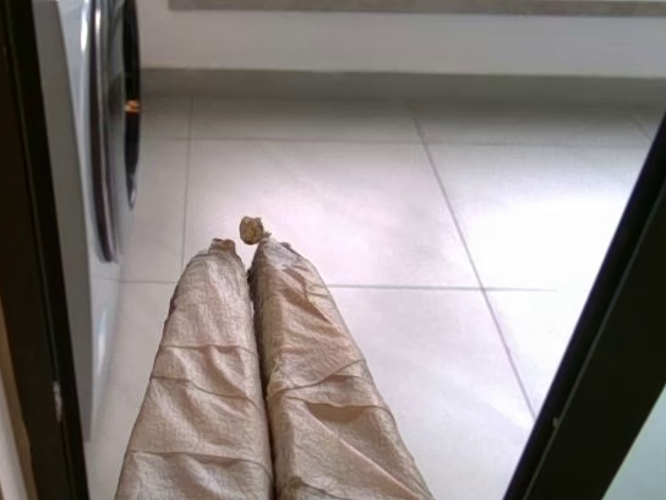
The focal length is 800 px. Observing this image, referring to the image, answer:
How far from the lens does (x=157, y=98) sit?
2.138 metres

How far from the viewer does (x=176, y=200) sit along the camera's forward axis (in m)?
1.770

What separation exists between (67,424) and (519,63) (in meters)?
1.820

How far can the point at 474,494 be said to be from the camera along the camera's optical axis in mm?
1236

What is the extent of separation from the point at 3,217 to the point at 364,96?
1.780m

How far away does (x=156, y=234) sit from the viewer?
166.1 centimetres

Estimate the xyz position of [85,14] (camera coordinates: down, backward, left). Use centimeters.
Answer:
(-27.1, -89.9, 28.2)

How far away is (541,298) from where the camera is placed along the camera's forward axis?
5.396 ft

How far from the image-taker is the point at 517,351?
4.953 ft

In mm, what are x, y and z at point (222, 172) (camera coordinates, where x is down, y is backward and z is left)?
(-184, -1886, 260)

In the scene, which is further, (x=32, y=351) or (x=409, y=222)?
(x=409, y=222)

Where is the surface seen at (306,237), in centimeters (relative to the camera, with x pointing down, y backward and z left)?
(-2.7, -172.4, 5.7)

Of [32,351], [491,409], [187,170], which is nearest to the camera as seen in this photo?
[32,351]

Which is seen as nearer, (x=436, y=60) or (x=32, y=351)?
(x=32, y=351)

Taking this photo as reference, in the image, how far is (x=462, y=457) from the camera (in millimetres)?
1290

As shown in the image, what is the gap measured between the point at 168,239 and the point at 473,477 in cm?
77.3

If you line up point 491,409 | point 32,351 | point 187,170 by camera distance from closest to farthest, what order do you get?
point 32,351
point 491,409
point 187,170

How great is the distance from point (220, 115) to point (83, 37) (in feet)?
3.975

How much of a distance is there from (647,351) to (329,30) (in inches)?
61.68

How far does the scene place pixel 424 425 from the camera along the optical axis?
52.59 inches

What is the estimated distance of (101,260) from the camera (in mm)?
1063

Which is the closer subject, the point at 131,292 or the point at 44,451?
the point at 44,451

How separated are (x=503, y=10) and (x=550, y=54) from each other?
7.32 inches
